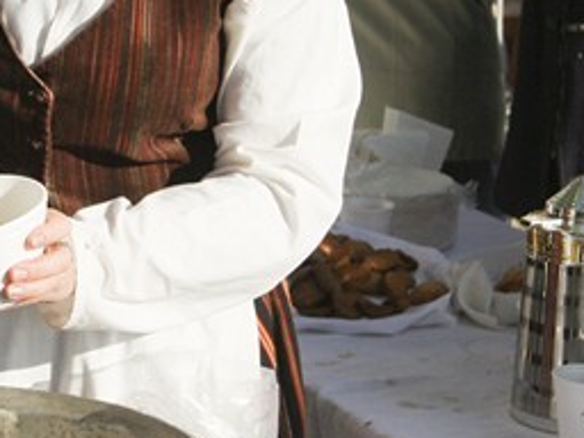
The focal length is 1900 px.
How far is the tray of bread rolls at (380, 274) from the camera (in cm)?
265.4
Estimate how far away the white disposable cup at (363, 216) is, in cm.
302.0
